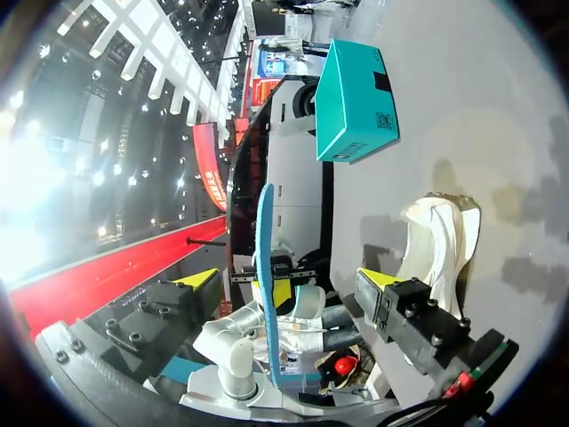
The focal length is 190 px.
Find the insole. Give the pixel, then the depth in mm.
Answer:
(264,267), 179 mm

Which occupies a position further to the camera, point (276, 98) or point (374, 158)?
point (276, 98)

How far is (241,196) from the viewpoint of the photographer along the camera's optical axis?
2724mm

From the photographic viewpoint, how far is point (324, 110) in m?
0.718

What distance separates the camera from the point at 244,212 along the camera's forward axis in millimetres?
2740

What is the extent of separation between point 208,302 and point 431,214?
9.51 inches

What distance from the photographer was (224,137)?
22.879 ft

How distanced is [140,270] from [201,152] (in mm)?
4828

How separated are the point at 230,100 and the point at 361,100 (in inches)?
324.32

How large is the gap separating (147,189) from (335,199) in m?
6.064

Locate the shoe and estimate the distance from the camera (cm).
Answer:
(436, 240), 17.0 cm

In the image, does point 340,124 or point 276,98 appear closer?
point 340,124

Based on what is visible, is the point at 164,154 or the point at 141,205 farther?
the point at 164,154

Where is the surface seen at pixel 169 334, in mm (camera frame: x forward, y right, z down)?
(57, -52, 58)

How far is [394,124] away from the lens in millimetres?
363

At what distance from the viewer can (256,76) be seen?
6574mm

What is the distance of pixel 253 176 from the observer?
2695 mm

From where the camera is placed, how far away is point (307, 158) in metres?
2.636

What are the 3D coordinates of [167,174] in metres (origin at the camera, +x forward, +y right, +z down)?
(5.641, -4.194, -1.081)
